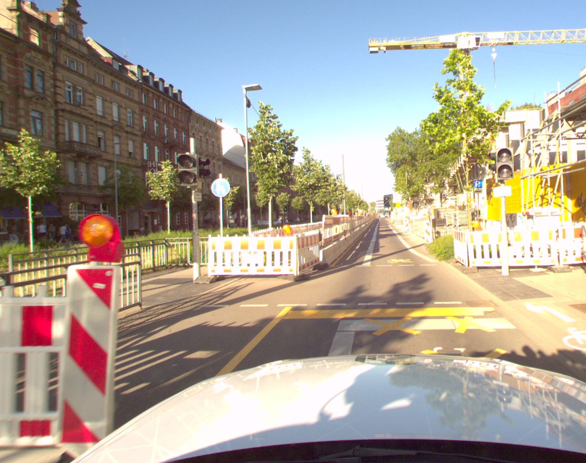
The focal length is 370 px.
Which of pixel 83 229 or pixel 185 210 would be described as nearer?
pixel 83 229

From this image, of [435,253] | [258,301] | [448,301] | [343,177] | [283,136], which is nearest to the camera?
[448,301]

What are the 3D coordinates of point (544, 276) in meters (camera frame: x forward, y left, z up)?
(7.38, -5.64, -1.04)

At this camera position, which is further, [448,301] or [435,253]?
[435,253]

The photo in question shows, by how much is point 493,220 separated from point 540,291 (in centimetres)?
1104

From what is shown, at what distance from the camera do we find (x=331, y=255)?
12.9 metres

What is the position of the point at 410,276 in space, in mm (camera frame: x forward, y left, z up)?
(8984, -2973, -1140)

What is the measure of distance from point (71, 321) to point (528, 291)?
264 inches

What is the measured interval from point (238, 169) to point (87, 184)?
39.4 m

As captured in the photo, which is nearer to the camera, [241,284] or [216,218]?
[241,284]

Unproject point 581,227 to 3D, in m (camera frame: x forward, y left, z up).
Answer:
(7.61, -6.93, 0.06)

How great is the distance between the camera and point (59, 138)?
40.2 m

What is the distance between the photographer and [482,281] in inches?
298

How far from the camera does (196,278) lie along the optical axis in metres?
9.88

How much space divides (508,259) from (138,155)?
4991 centimetres

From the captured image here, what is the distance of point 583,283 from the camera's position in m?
6.25

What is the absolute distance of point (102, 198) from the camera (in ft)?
148

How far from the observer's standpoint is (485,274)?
8.41m

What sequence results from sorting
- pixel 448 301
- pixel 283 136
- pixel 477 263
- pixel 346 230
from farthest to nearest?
pixel 346 230 → pixel 283 136 → pixel 477 263 → pixel 448 301

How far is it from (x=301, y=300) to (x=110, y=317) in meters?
4.65

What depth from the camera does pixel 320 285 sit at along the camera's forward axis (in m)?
8.46

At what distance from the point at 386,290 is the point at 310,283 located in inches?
77.1

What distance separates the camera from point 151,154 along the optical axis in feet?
177
